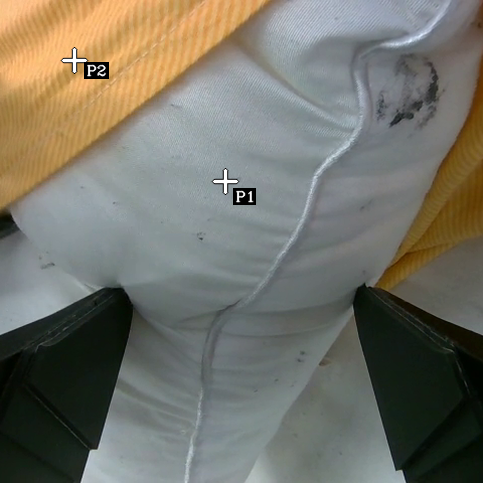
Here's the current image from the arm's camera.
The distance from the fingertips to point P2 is 9cm.
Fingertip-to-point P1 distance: 6cm.
